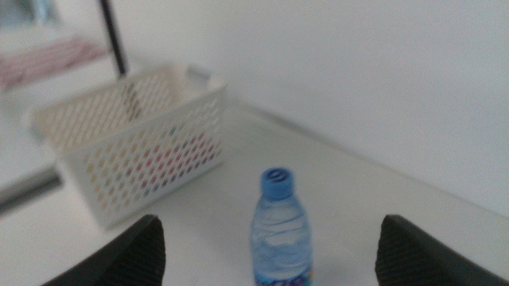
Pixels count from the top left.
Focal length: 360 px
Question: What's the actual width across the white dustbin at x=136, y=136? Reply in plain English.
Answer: Maybe 0.264m.

